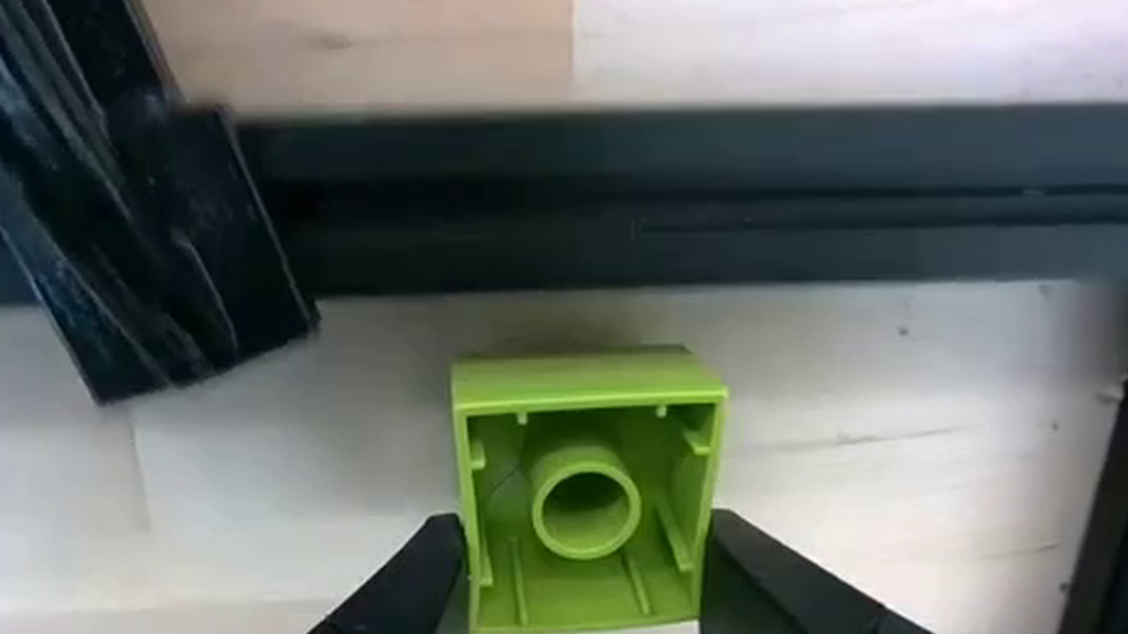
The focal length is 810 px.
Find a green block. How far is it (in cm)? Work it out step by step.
Position in the image: (586, 431)
Opposite edges: (587, 357), (604, 627)
Apparent size = sqrt((604 - 587)**2 + (627 - 357)**2) = 271 px
Real size ~ 3.6 cm
Depth = focal length * real size / apparent size = 810 * 3.6 / 271 = 10.8 cm
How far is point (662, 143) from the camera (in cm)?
8.9
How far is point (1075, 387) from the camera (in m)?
0.123
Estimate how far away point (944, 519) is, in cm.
13.0
